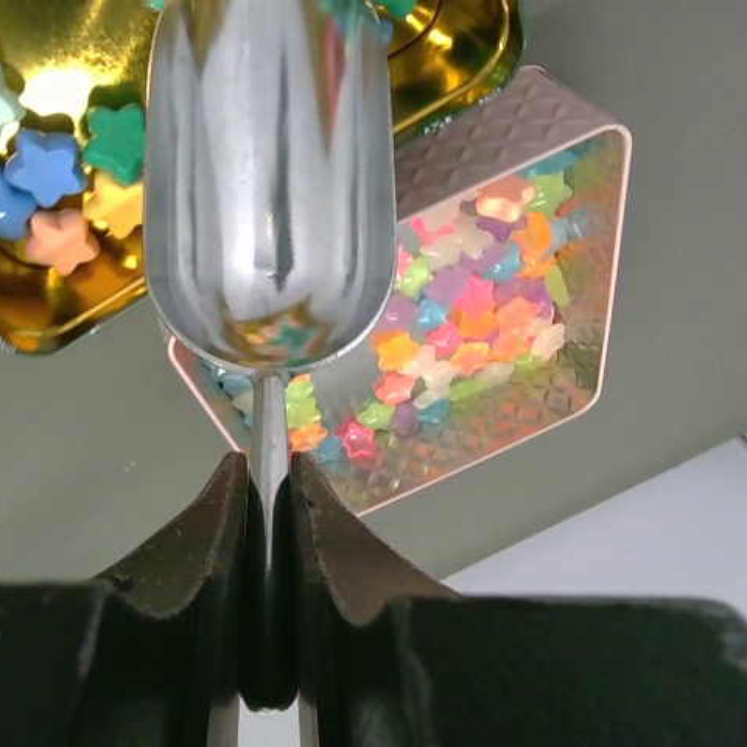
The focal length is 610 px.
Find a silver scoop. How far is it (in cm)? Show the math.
Position in the image: (268, 232)
Endpoints: (170, 328), (371, 328)
Size in pixels = 371 − 170 = 201 px
Actual size ≈ 4.0 cm
Depth = focal length × actual size ÷ size in pixels = 610 × 4.0 ÷ 201 = 12.1 cm
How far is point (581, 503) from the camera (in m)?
0.536
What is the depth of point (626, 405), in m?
0.431
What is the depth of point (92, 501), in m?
0.330
